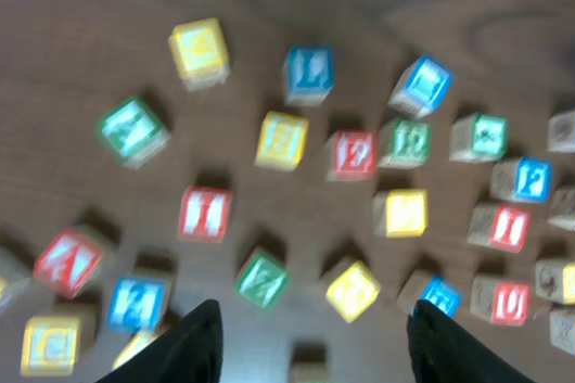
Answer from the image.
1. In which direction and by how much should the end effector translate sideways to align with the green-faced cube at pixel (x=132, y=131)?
left 0.117m
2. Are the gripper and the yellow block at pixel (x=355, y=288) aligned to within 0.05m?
no
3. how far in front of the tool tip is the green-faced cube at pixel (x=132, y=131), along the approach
0.153m
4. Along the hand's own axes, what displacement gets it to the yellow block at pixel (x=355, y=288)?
right 0.031m; down 0.101m; forward 0.130m
